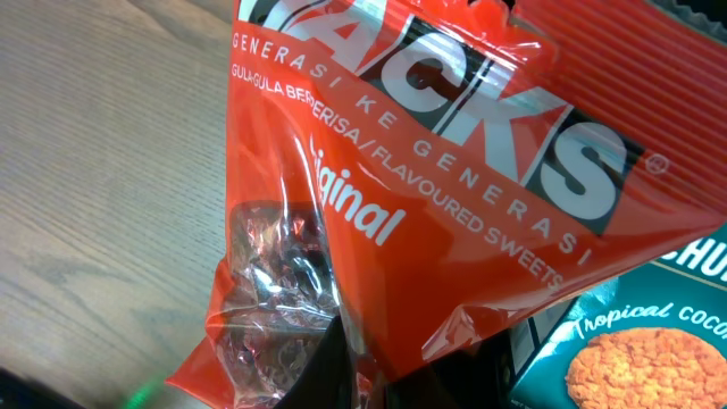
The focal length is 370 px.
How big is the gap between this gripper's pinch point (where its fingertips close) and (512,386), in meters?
0.110

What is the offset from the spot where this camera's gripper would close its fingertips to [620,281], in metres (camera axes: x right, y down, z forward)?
(0.094, -0.006, 0.039)

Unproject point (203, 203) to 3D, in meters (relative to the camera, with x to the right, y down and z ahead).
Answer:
(-0.103, -0.001, 0.234)

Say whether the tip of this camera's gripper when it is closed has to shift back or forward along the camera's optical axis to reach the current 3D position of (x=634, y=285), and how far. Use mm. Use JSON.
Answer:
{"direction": "forward", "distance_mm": 38}

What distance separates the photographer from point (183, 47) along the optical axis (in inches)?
7.87

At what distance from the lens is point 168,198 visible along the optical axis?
0.789 ft

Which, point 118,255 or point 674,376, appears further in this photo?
point 118,255

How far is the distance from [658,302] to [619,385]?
4.1 cm

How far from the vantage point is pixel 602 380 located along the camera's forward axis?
0.492ft

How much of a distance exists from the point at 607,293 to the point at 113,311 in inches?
13.49

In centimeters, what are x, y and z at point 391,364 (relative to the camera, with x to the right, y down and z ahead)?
(0.5, 2.9, 6.8)

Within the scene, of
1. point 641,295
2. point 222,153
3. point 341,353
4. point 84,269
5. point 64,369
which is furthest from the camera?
point 64,369

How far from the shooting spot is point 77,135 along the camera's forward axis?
0.795ft

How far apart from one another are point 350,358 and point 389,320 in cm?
1.0

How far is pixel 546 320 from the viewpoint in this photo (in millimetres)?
158

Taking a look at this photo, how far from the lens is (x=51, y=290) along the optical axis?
0.311 meters

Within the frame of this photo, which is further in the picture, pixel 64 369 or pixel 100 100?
pixel 64 369

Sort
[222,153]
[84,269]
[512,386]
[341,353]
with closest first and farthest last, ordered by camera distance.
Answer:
1. [341,353]
2. [512,386]
3. [222,153]
4. [84,269]

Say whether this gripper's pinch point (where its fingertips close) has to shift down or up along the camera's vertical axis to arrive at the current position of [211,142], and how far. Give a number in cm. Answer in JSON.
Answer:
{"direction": "up", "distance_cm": 7.1}

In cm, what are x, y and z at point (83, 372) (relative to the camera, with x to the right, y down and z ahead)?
(-26.7, 15.7, 34.3)

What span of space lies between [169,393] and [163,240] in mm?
157

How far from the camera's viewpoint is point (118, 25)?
0.206 metres

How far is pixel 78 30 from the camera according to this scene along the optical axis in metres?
0.214

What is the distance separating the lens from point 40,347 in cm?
34.7

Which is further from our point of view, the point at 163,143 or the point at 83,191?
the point at 83,191

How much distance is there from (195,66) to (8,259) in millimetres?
267

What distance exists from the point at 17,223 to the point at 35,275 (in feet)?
0.160
